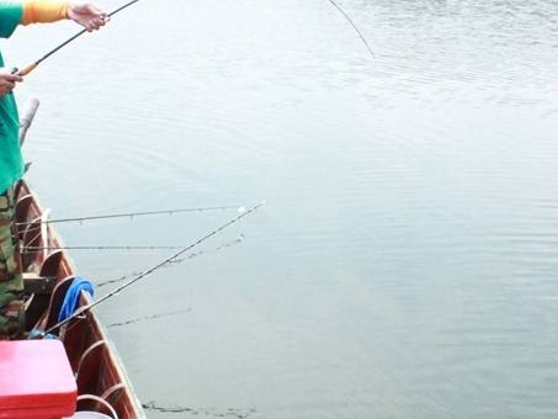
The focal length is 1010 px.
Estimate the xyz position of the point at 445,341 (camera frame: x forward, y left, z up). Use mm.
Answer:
(8252, -1362, -1085)

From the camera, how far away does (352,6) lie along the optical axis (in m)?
32.9

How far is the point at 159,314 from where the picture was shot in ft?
29.3

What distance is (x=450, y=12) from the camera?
100 ft

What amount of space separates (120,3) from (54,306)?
30.2 metres

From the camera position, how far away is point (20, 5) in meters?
4.84

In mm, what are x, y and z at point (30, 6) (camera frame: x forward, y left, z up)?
(4867, 1207, 982)

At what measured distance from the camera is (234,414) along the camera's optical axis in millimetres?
7200

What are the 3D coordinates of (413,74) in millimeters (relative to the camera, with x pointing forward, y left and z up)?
(19392, -2583, 2597)

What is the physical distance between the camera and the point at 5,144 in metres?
4.60

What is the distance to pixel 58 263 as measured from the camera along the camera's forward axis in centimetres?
707

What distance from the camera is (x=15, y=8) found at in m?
4.80

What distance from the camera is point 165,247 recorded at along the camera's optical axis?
10.3 m
